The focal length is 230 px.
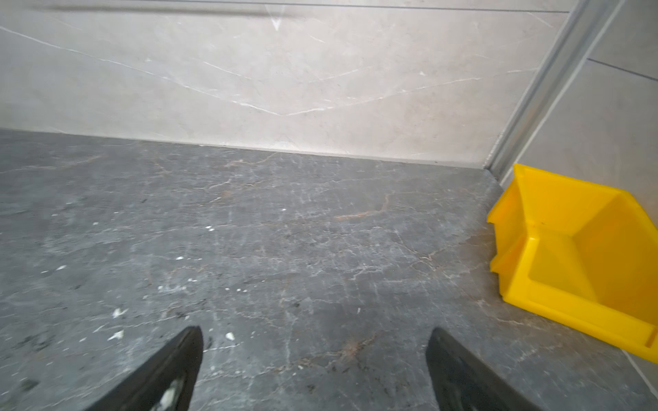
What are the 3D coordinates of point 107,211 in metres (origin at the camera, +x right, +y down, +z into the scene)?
(-0.312, 0.008, 0.345)

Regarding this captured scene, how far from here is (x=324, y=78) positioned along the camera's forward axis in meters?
0.41

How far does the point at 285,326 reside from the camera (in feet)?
0.77

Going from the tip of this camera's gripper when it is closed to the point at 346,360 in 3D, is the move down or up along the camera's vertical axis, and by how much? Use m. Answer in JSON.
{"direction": "down", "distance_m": 0.085}

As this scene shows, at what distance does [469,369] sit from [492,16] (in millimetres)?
465

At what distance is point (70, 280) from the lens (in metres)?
0.27

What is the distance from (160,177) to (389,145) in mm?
439

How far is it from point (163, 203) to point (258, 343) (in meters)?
0.26

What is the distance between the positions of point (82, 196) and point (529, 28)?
73.2 cm

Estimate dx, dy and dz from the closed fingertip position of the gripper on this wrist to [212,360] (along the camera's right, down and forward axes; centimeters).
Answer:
(-9.4, 8.4, 11.8)

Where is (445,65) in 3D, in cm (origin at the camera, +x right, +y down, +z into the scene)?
(21.8, -22.0, 38.4)

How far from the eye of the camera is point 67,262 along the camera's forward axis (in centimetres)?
28.2

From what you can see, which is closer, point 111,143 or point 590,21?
point 590,21

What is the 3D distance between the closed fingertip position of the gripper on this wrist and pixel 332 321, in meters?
0.16

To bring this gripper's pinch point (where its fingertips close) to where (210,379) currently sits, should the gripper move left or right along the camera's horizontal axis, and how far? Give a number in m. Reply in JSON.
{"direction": "left", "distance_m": 0.091}

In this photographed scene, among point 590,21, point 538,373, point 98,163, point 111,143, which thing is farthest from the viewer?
point 111,143

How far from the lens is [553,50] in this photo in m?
0.36

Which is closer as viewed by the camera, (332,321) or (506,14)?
(332,321)

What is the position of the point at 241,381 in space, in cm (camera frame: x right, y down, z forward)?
(-6.5, 14.5, 20.2)

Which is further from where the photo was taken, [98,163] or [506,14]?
[98,163]

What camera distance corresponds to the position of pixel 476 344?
0.23m

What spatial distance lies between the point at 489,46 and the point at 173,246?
1.791 feet

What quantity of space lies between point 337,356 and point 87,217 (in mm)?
390

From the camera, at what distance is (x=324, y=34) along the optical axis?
1.235 ft

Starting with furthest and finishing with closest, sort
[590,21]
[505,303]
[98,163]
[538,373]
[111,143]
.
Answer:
1. [111,143]
2. [98,163]
3. [590,21]
4. [505,303]
5. [538,373]

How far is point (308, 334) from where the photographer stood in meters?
0.23

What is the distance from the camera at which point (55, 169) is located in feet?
1.36
